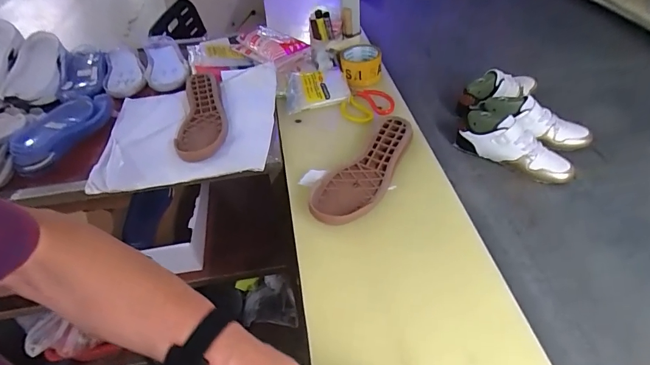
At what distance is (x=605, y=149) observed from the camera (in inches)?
30.28

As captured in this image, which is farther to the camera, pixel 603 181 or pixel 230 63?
pixel 230 63

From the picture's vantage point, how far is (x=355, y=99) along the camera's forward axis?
0.848 meters

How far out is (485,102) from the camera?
82.9 cm

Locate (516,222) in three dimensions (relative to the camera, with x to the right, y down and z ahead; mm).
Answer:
(320, 68, 670)

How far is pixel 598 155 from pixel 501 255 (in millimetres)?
308

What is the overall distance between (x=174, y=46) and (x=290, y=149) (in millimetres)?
477

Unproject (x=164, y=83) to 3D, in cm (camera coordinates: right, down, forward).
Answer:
(-36.2, -22.5, 90.5)

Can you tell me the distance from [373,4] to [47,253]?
141.5 cm

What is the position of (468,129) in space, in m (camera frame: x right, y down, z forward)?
(0.283, -0.103, 0.788)

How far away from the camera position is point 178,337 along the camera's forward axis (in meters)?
0.325

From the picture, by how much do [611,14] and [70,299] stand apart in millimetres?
1469

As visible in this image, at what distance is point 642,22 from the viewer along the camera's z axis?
1040mm

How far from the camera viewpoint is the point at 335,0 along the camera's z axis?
1363 millimetres

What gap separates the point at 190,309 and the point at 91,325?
7.9cm

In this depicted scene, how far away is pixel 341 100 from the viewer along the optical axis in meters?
0.841

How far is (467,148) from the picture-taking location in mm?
821

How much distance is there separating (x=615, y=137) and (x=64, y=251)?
0.939 meters

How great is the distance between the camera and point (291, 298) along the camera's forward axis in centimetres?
116.1

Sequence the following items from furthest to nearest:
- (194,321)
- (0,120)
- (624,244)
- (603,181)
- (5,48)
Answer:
1. (5,48)
2. (0,120)
3. (603,181)
4. (624,244)
5. (194,321)

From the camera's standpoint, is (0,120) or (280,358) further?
(0,120)

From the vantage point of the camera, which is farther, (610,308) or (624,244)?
(624,244)

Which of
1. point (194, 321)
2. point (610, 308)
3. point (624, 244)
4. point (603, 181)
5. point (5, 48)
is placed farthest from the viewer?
point (5, 48)
